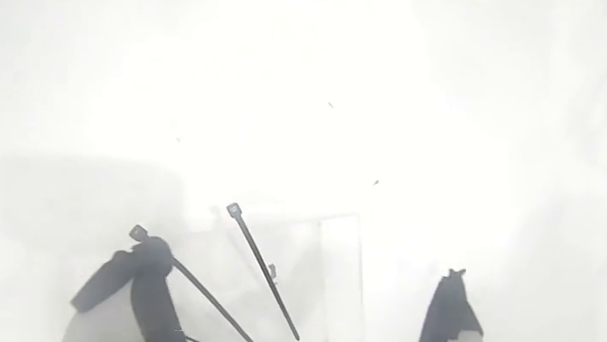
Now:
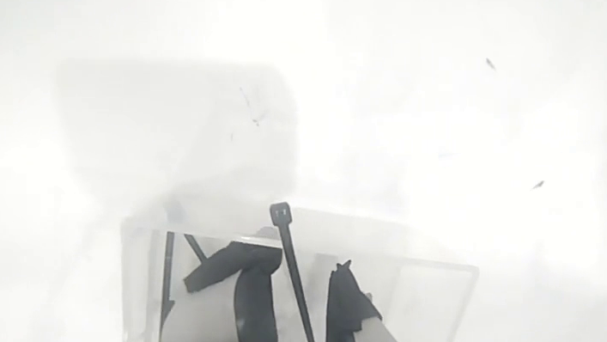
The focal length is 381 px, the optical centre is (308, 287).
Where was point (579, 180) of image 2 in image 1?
[401, 180]
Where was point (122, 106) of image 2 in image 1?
[75, 128]
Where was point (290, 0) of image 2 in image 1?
[197, 61]
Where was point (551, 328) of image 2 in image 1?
[404, 285]
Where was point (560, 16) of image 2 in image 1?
[368, 78]
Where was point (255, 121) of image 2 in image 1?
[177, 139]
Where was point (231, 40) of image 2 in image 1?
[157, 85]
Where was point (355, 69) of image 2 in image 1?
[245, 106]
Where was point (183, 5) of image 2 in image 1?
[121, 61]
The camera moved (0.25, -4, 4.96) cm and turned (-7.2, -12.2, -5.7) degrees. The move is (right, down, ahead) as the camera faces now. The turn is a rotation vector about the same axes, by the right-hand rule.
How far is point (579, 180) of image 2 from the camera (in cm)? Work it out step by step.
Match in image 1: (401, 180)
Lens distortion: small
With the camera's turn undone = (401, 180) rotated by (7.2, 12.2, 5.7) degrees = (514, 130)
Shift in x = 514 - 579 = -65 px
Pixels from centre = 514 - 308 = 206 px
Depth = (focal length * move right - pixels from centre * move ahead) / shift = (381 * 0.25 - 206 * 4.96) / (-65) = (95.25 - 1021.76) / (-65) = -926.51 / (-65) = 14.3 cm
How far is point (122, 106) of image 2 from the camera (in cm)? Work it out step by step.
Match in image 1: (75, 128)
Lens distortion: small
With the camera's turn undone = (75, 128) rotated by (7.2, 12.2, 5.7) degrees = (182, 69)
Shift in x = 182 - 122 = 60 px
Pixels from centre = 182 - 308 = -126 px
Depth = (focal length * move right - pixels from centre * move ahead) / shift = (381 * 0.25 - (-126) * 4.96) / 60 = (95.25 - (-624.96)) / 60 = 720.21 / 60 = 12.0 cm
